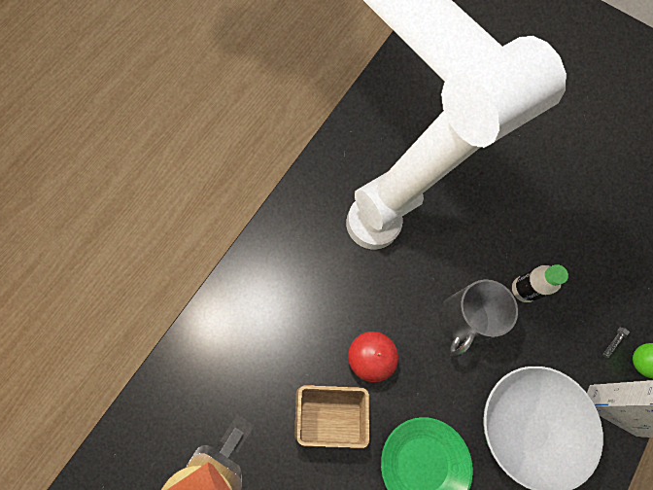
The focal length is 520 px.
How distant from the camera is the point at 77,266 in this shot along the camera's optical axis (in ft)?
5.478

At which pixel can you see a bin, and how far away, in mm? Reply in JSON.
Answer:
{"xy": [332, 416], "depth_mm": 828}

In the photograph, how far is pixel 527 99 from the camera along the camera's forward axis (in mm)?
462

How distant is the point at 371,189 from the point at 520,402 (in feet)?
1.396

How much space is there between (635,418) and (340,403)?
0.434 m

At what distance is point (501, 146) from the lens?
3.335 feet

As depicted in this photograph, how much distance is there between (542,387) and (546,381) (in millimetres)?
14

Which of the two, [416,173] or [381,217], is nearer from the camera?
[416,173]

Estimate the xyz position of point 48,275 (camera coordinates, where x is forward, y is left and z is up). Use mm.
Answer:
(1649, 910, -101)

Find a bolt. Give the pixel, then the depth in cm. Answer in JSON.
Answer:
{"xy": [616, 341], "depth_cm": 91.4}

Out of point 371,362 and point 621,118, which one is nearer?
point 371,362

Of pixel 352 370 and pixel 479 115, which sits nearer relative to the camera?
pixel 479 115

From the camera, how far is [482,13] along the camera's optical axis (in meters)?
1.108

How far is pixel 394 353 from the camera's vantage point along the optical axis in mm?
810

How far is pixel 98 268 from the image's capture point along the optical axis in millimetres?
1676

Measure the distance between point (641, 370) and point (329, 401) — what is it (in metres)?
0.507

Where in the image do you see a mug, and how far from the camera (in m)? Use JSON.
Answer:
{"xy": [481, 311], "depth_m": 0.909}

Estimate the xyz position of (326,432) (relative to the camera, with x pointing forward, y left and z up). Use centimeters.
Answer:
(82.0, 0.0, -29.2)

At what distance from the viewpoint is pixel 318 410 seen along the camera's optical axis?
82.8cm

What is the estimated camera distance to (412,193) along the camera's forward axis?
0.709 m
